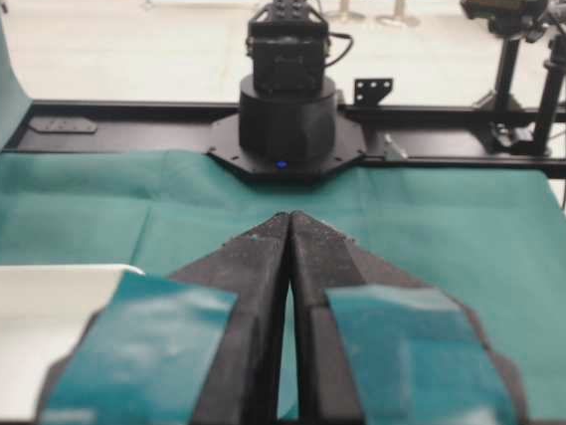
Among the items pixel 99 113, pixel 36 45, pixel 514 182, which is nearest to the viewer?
pixel 514 182

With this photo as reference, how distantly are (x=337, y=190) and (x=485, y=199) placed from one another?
0.180 metres

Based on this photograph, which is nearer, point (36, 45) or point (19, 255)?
point (19, 255)

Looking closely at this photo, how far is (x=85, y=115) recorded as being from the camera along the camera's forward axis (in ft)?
3.140

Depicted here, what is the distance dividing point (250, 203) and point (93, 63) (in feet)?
8.808

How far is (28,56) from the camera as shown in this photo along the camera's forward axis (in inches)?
127.11

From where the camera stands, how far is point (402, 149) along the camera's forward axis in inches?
34.62

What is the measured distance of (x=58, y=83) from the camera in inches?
115.10

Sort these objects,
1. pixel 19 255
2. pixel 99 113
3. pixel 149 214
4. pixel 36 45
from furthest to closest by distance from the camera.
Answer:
pixel 36 45
pixel 99 113
pixel 149 214
pixel 19 255

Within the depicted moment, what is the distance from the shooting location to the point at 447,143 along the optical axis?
90.2 cm

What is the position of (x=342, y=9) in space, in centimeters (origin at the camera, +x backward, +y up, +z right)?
(-388.8, 125.2, 36.8)

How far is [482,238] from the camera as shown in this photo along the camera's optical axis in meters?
0.694

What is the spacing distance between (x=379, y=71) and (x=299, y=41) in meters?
2.619

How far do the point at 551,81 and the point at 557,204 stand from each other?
7.90 inches

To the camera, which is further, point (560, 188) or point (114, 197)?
point (560, 188)

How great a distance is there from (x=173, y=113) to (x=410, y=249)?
0.449 metres

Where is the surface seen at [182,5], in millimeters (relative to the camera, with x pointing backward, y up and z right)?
(-3960, 1302, -632)

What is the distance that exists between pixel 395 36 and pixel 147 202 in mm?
3309

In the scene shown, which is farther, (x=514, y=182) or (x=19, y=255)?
(x=514, y=182)

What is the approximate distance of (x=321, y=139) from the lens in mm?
797

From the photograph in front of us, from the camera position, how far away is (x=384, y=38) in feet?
12.317

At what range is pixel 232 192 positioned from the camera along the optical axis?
2.514 ft

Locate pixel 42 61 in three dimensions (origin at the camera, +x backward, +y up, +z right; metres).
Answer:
(-3.158, 0.760, -1.209)
